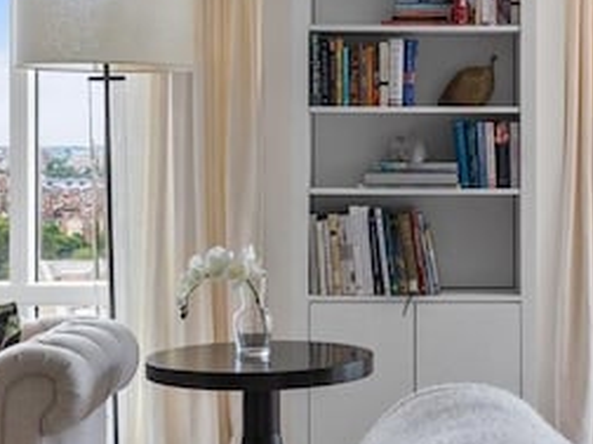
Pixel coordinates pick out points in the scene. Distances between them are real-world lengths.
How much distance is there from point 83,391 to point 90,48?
1.13 m

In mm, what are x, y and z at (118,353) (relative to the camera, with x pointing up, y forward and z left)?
(-382, 3986, 514)

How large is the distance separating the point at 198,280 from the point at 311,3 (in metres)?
1.29

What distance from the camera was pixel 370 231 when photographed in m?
4.66

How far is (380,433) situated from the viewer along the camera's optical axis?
2005 millimetres

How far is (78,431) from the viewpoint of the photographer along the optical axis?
3.97 m

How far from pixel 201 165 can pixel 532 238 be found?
3.96ft

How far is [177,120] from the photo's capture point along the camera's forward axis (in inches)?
190

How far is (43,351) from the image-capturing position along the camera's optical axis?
3.59 metres

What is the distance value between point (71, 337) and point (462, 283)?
1.64 metres

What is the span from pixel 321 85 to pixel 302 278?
0.67 m

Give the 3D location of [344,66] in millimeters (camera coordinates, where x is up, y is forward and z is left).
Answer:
(542, 4666, -168)

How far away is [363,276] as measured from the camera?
467 cm

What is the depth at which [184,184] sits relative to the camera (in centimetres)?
484

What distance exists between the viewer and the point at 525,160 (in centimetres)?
458

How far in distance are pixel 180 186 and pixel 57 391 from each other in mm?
1385

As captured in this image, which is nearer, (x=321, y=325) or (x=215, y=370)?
(x=215, y=370)

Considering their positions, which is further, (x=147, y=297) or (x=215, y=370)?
(x=147, y=297)

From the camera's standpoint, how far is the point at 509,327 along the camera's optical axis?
15.1 feet

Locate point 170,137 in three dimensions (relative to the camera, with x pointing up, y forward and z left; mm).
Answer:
(304, 4846, 448)

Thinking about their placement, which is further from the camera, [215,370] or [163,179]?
[163,179]
